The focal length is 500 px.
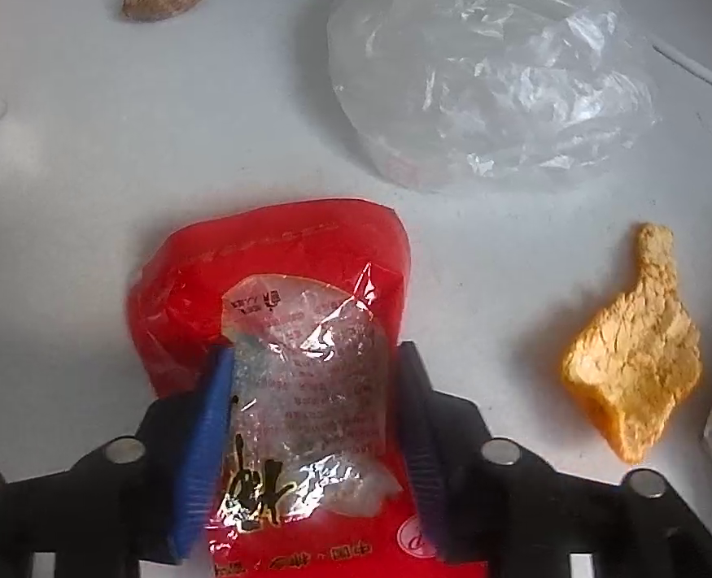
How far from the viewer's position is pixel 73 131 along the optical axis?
0.157 meters

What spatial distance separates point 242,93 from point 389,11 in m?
0.060

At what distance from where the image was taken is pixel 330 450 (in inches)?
4.36

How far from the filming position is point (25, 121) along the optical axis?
0.522 feet

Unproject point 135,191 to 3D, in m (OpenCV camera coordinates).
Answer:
(-0.071, -0.031, 0.148)

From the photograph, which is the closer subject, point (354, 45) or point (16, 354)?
point (16, 354)

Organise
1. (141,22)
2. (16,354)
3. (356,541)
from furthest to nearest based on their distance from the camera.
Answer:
(141,22)
(16,354)
(356,541)

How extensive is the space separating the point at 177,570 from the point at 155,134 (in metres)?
0.138

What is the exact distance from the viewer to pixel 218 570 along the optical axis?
0.098m

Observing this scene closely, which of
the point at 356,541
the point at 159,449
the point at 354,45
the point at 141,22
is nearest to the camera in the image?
the point at 159,449

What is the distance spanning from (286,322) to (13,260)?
3.85 inches

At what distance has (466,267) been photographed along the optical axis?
0.143 m

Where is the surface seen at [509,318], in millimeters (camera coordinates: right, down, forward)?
(44, 9, 138)

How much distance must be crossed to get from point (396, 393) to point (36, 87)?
18.6cm

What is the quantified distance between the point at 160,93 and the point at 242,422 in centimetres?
12.5

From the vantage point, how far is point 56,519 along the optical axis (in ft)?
0.203

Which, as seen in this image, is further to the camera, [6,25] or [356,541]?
[6,25]

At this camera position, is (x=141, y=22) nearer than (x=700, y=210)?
No

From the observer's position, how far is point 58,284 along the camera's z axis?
0.135 metres

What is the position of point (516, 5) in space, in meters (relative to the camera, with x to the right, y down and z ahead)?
(0.051, -0.084, 0.129)

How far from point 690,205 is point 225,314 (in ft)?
0.545

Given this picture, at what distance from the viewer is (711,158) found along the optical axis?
16.6 centimetres

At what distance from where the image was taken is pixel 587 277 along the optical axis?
14.3cm
